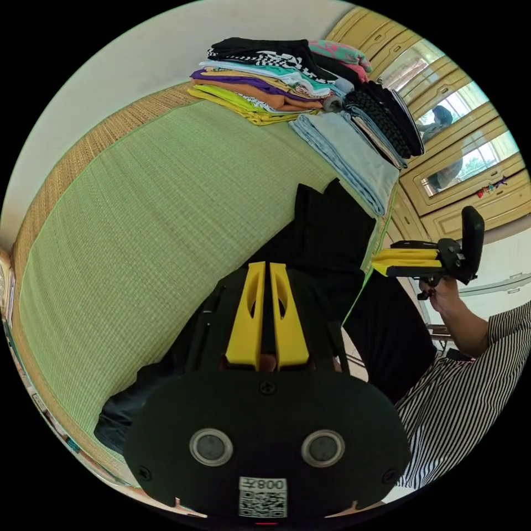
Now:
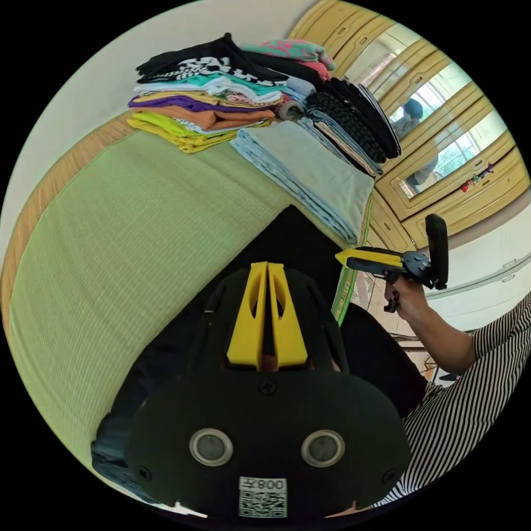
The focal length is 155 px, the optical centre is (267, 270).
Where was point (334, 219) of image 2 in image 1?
[368, 193]
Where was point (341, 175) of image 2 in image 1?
[373, 163]
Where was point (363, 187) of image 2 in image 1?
[390, 176]
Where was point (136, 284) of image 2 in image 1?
[220, 210]
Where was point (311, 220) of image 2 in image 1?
[351, 192]
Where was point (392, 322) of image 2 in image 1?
hidden
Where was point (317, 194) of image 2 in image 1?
[357, 172]
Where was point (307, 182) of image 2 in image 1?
[350, 162]
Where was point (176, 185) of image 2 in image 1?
[251, 146]
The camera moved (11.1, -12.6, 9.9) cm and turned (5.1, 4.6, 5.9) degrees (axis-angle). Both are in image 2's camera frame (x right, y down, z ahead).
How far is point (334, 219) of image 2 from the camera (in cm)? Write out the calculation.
Same point in image 1: (368, 193)
Lens distortion: too large to triangulate
Depth: about 41.8 cm
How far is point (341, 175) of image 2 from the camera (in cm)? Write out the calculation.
Same point in image 1: (373, 163)
Lens distortion: too large to triangulate
Depth: about 49.8 cm
